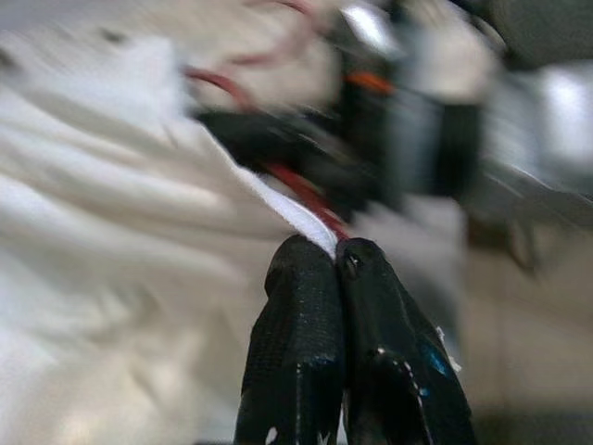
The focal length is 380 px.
### Estimate the distance between the camera and point [164, 388].
15.6 centimeters

### Depth reading at point [341, 245]?
8.5 centimeters

### What distance is point [252, 344] from the camera at?
6.6 centimeters

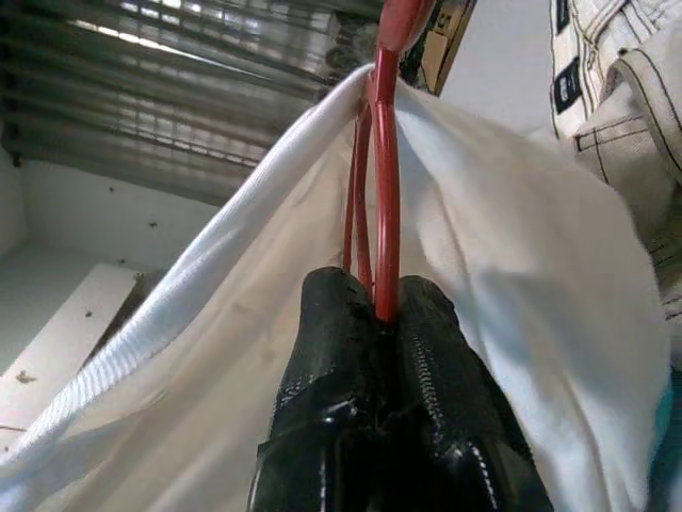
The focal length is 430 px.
### Estimate the distance between the camera and point [626, 472].
13.3 centimeters

### Depth reading at point [387, 270]?
8.0 centimeters

### What distance is point [602, 53] from the camera at?
25.6 centimeters

